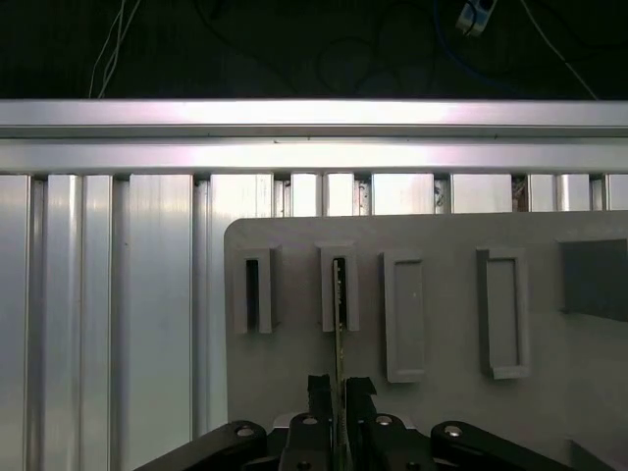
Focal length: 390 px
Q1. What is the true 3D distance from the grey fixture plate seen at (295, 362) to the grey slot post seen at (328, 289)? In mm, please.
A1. 42 mm

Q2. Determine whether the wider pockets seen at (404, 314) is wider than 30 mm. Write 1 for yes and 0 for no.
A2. 0

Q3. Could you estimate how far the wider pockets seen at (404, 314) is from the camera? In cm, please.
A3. 17.4 cm

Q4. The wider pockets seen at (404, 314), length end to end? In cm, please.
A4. 5.8 cm

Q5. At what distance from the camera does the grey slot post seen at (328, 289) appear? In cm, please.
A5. 16.6 cm

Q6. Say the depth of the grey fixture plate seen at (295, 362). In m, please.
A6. 0.182 m

